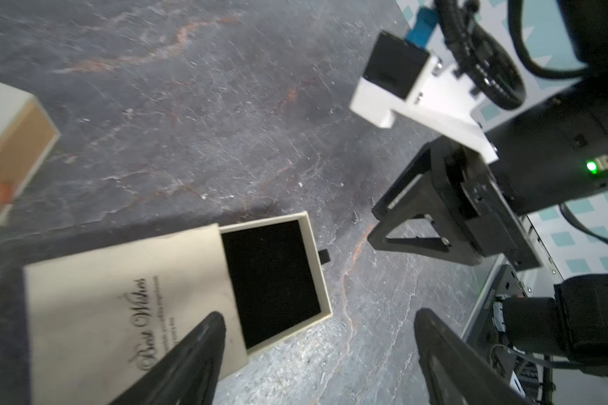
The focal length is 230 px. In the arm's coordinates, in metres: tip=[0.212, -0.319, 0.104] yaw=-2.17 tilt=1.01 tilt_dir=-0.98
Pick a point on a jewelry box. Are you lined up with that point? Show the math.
Jewelry box: pixel (113, 287)
Where the gripper would land if it went straight down: (265, 319)
Offset right in the picture: about -0.081 m
Offset up in the picture: about 0.015 m
Picture right, in the arm's axes = (cos(yaw), sin(yaw)) = (cos(-2.17), sin(-2.17)) = (-0.564, -0.826)
Picture up, in the arm's axes = (-sin(yaw), cos(yaw)) = (0.826, -0.564)
Move = offset right * picture right + offset up * picture up = -0.081 * (-0.564, -0.826) + 0.015 * (0.826, -0.564) = (0.058, 0.058) m
Target = tip + move = (0.212, -0.319) + (0.058, 0.058) = (0.270, -0.261) m
Length of the move = sqrt(0.058^2 + 0.058^2) = 0.082 m
Lined up (within 0.02 m)? 0.082 >= 0.02, so no
